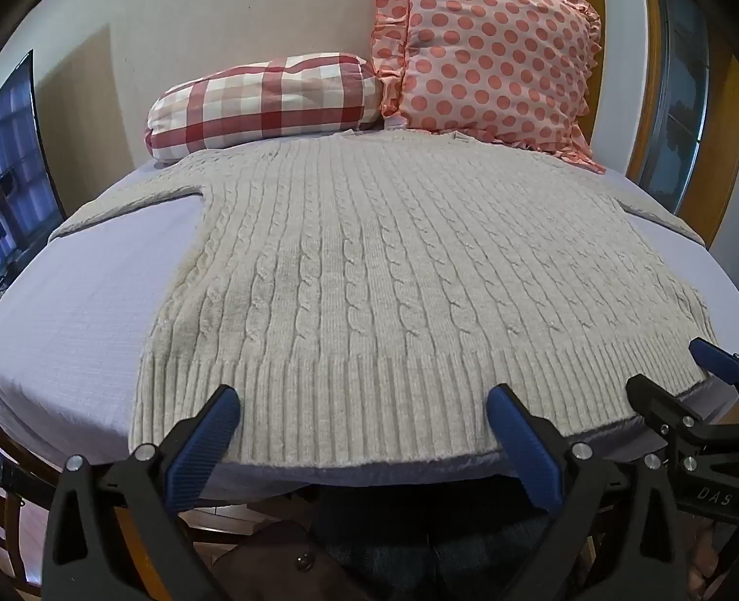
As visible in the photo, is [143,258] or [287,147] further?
[287,147]

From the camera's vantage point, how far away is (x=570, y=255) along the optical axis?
183 millimetres

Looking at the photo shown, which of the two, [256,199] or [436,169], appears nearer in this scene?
[256,199]

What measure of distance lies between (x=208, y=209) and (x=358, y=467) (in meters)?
0.22

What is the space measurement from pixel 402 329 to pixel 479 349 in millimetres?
35

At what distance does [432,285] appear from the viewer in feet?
0.49

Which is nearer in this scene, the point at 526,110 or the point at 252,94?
the point at 252,94

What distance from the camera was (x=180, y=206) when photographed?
0.26 metres

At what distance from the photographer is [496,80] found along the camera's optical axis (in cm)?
38.4

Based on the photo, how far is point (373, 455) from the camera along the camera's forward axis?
0.292 ft

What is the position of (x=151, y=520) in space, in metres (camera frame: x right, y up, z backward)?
(-0.045, -0.045, -0.036)

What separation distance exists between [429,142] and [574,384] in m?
0.39

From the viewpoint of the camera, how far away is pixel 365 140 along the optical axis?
1.262ft

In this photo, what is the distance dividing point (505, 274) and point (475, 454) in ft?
0.35

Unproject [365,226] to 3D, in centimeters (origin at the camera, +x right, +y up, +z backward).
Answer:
(-0.3, 4.9, -19.2)

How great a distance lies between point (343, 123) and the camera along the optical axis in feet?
1.40

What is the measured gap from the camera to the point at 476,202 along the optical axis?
0.23 metres
